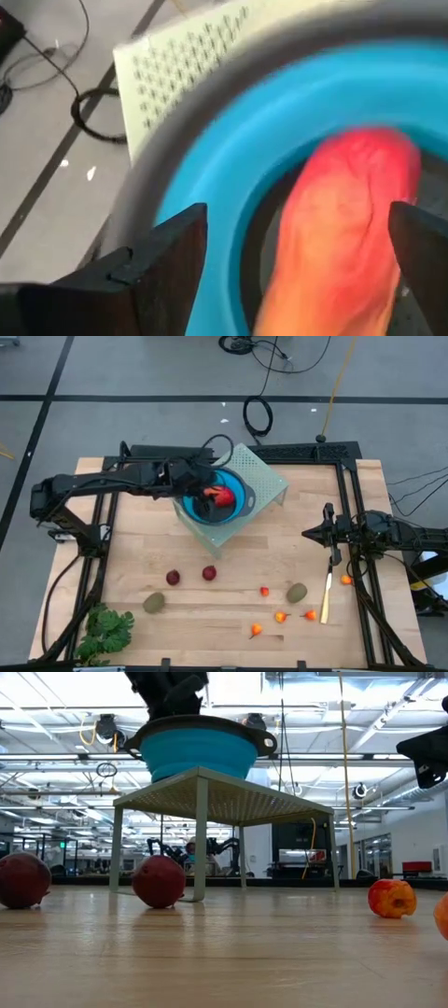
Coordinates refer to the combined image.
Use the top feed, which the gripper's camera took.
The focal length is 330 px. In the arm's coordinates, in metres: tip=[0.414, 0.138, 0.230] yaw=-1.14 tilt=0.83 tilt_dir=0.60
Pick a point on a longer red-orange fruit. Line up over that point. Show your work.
Longer red-orange fruit: pixel (344, 234)
Where the gripper would land: (303, 232)
Offset right in the picture: about 0.016 m
Offset up in the picture: about -0.002 m
Picture right, in the arm's axes = (cos(yaw), sin(yaw)) = (cos(-1.14), sin(-1.14)) = (0.418, -0.909)
Picture up, in the arm's axes = (-sin(yaw), cos(yaw)) = (0.909, 0.418)
Move = offset right * picture right + offset up * picture up = 0.016 * (0.418, -0.909) + (-0.002) * (0.909, 0.418) = (0.005, -0.015) m
Goal = tip + move = (0.414, 0.138) + (0.005, -0.015) = (0.419, 0.123) m
Distance to move = sqrt(0.005^2 + (-0.015)^2) = 0.016 m
Lined up before moving (within 0.02 m)? 0.016 < 0.02, so yes
